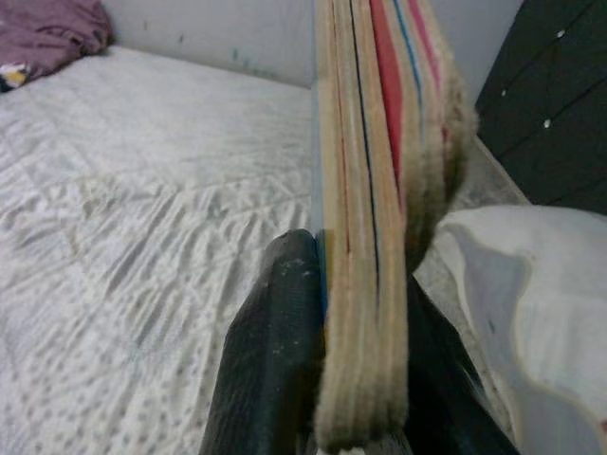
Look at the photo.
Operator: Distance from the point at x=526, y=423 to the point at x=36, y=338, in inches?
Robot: Roughly 20.7 in
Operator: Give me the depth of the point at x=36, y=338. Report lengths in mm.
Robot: Roughly 415 mm
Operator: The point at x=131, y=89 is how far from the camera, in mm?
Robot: Roughly 1002 mm
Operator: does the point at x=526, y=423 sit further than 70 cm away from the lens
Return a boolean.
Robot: False
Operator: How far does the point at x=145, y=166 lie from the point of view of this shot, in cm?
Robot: Roughly 72.7 cm
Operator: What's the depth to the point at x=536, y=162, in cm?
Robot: Roughly 92.6 cm
